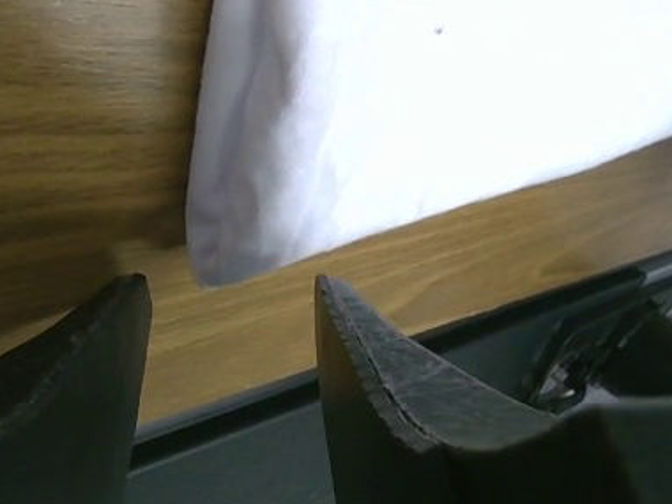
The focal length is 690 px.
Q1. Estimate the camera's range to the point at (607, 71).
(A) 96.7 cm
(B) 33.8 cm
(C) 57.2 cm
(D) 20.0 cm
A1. D

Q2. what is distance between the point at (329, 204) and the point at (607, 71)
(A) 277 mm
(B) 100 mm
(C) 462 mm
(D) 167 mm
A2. B

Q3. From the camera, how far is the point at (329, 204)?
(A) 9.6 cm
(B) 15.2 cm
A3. B

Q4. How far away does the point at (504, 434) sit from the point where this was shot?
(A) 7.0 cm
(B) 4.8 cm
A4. A

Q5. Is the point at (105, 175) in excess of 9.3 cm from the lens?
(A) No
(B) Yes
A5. B

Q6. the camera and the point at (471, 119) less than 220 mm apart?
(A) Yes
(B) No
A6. A

